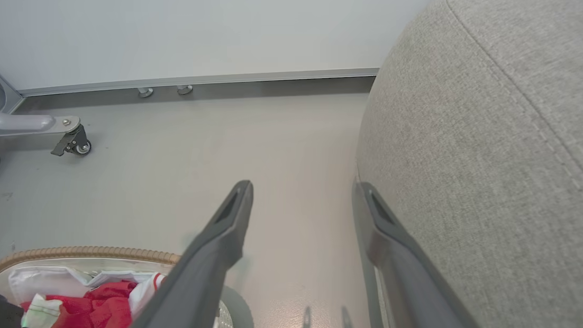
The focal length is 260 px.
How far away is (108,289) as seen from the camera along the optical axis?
11.75 inches

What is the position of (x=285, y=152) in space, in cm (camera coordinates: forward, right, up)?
(53.2, -1.1, 2.4)

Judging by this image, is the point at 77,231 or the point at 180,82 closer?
the point at 77,231

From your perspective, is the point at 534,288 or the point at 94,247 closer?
the point at 534,288

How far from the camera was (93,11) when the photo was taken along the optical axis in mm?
460

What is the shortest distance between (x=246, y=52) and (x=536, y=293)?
0.544 m

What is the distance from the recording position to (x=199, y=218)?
45.8 centimetres

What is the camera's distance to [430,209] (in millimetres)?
159

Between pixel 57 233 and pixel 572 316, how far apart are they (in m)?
0.652

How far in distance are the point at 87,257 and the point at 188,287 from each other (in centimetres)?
30.9

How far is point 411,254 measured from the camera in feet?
0.236

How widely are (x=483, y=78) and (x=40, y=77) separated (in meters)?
0.816

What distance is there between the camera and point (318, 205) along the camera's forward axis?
45.4 cm

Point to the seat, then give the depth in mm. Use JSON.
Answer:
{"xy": [511, 137], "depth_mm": 124}

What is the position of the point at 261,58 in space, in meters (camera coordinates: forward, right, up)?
(0.538, -0.062, 0.218)

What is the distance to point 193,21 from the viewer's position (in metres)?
0.478

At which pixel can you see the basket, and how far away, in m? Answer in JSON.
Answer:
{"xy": [73, 252], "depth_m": 0.281}

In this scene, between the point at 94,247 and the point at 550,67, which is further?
the point at 94,247

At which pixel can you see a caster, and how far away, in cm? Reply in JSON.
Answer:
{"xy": [74, 144], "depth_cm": 53.2}

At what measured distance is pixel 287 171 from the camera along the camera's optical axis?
1.647 feet
